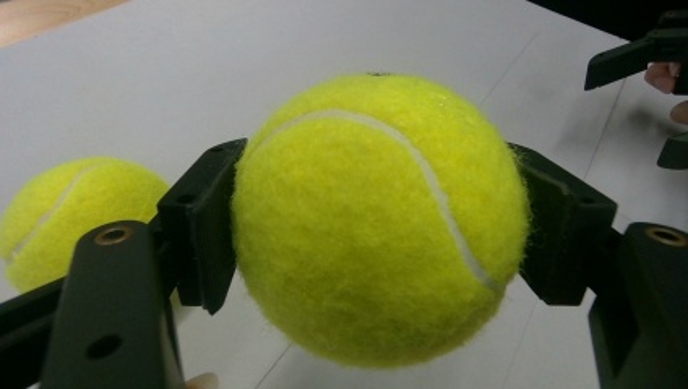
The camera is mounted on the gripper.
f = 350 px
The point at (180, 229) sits 73 millimeters from the camera.
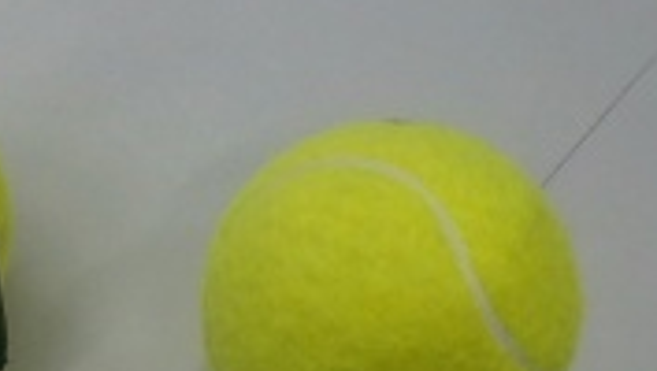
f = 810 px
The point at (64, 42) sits 208 millimeters from the camera.
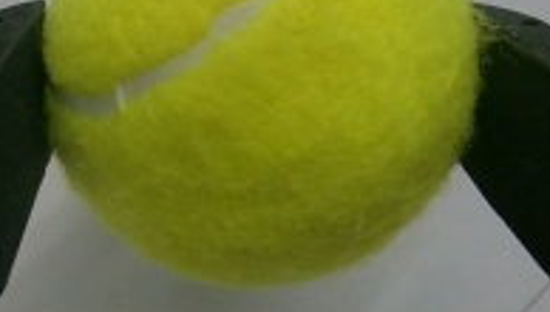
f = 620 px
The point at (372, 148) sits 70 millimeters from the camera.
